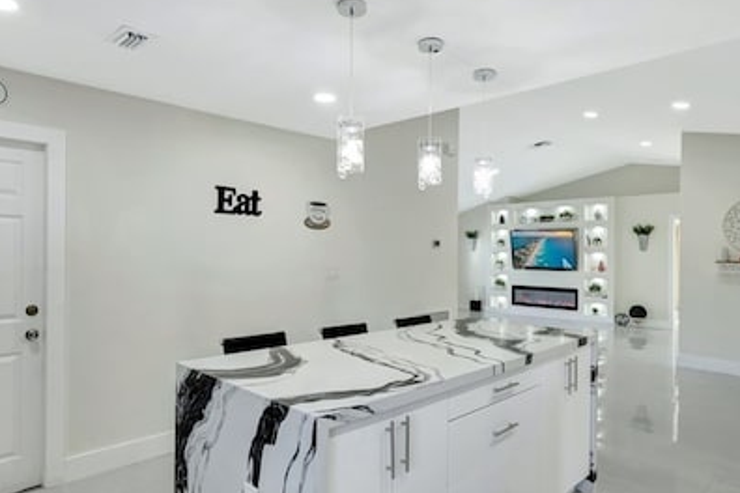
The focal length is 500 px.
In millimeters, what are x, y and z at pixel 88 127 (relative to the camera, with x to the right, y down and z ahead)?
(-1778, -751, 3217)

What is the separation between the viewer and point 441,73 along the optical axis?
2957mm

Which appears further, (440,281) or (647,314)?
(647,314)

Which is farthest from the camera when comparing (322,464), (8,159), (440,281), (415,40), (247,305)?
(440,281)

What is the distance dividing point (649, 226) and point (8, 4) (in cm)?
994

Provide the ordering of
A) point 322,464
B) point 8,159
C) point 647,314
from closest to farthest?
point 322,464, point 8,159, point 647,314

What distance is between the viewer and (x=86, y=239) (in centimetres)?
321

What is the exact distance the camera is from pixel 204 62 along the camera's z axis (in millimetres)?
2799

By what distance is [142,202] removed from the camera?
3447 mm

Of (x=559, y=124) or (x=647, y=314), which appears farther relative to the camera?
(x=647, y=314)

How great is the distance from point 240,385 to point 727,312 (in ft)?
20.6

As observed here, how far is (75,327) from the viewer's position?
3.16 metres

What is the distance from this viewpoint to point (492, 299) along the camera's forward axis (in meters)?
12.0

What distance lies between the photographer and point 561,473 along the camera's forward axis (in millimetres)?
2568

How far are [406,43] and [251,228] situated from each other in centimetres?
209

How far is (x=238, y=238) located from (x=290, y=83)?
138 cm

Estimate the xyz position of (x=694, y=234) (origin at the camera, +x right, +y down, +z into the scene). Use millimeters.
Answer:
(4025, -147, 6015)

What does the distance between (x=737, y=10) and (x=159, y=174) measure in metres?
3.41

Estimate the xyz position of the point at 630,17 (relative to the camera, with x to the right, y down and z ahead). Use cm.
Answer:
(117, -102, 219)

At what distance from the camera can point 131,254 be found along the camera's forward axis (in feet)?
11.2

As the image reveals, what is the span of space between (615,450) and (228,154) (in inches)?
142

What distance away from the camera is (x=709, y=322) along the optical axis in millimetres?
5937
